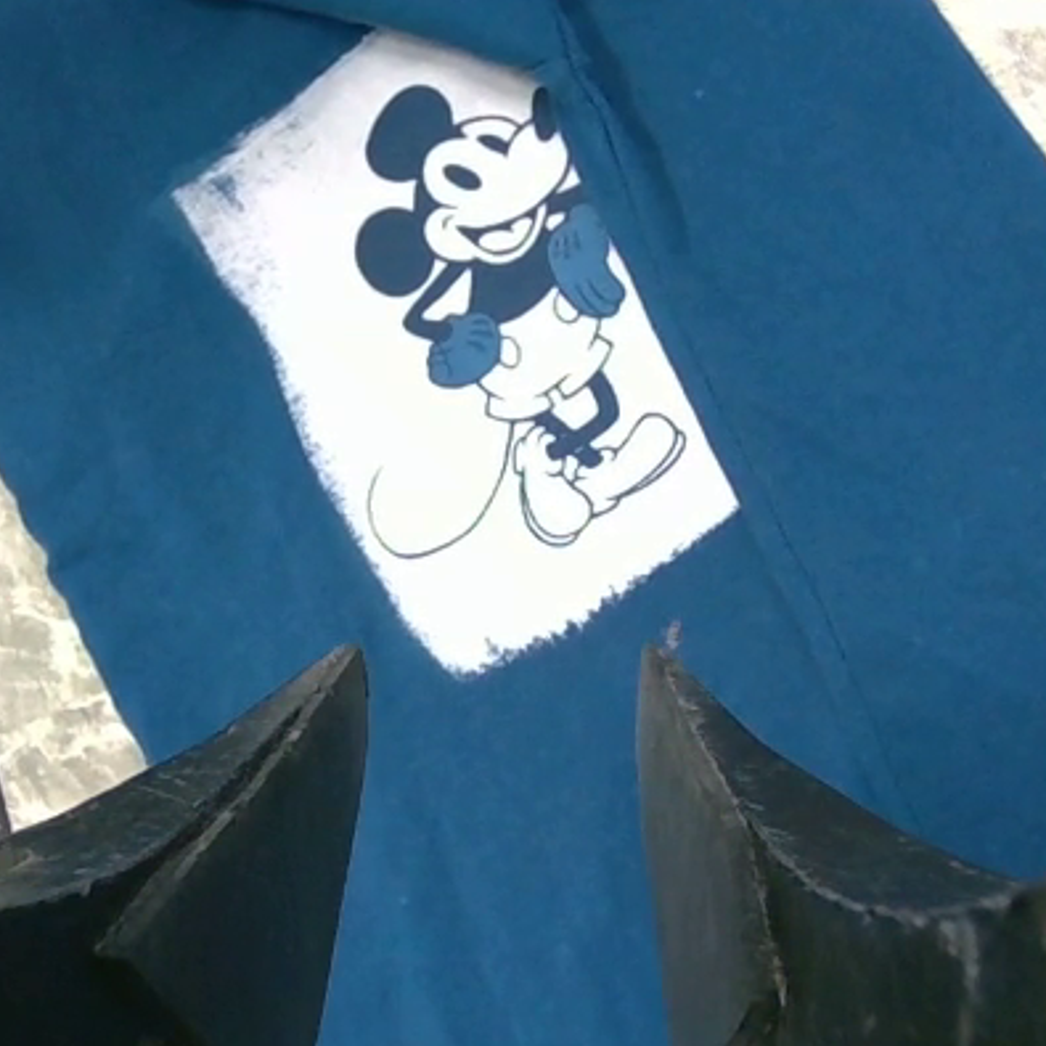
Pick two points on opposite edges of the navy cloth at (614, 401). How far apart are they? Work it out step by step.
Actual size ≈ 30.9 cm
Endpoints: (109, 688), (1042, 159)
Size in pixels = √((1042 - 109)² + (688 - 159)²) = 1073 px
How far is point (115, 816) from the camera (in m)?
0.087
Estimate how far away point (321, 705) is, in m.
0.120
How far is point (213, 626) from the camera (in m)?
0.334
